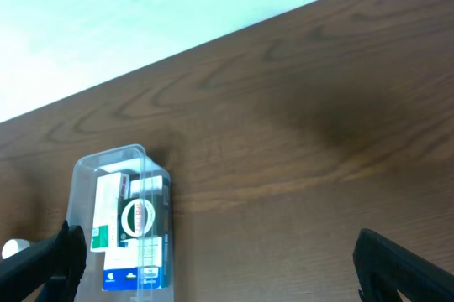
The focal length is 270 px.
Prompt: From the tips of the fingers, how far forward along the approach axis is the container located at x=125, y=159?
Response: 31.3cm

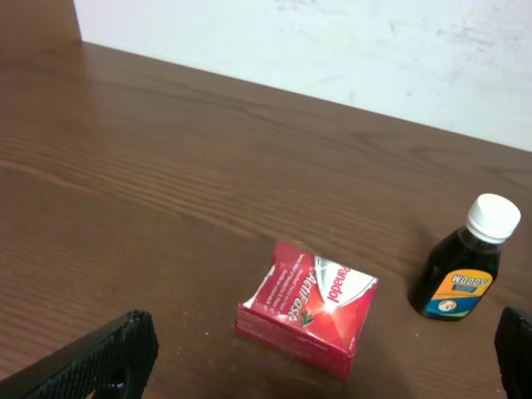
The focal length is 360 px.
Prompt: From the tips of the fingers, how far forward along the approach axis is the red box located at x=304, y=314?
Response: 11.3cm

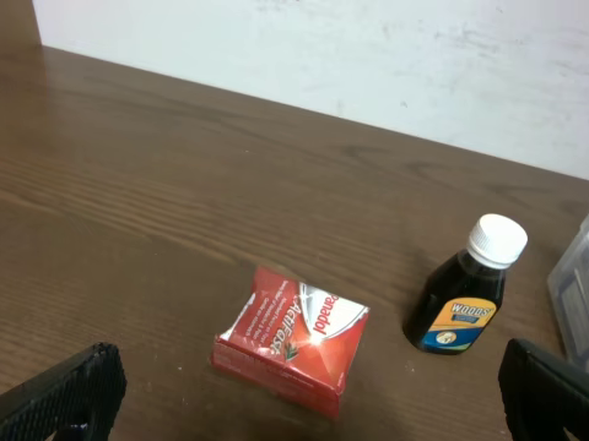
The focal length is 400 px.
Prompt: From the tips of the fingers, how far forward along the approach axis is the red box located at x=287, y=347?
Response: 11.3cm

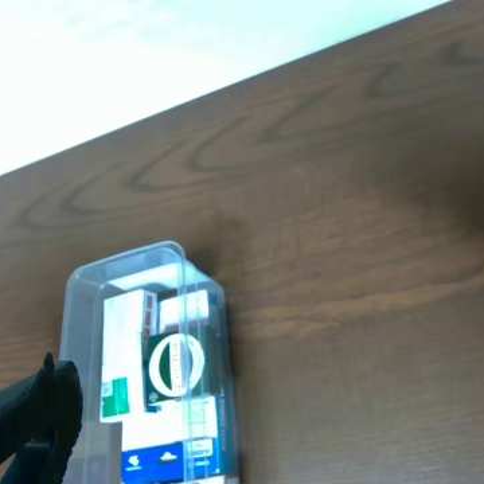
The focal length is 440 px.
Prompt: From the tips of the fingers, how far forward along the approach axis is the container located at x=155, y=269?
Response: 31.4cm

